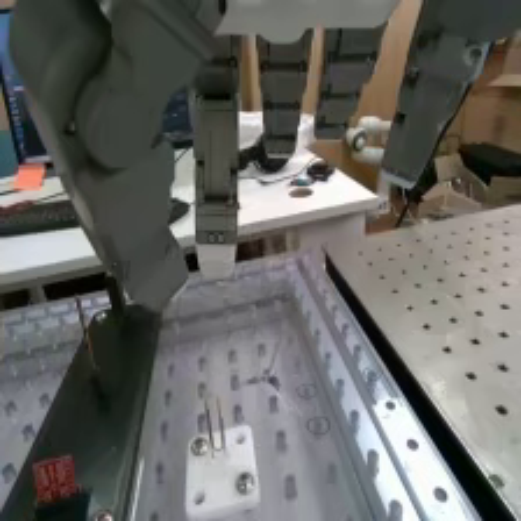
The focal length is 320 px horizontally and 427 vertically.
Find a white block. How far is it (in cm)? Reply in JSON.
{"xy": [222, 475], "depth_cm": 17.8}
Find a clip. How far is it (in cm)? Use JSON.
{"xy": [222, 426], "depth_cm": 19.9}
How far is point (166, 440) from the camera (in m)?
0.207
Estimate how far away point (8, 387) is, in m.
0.263
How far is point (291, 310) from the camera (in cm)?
30.3
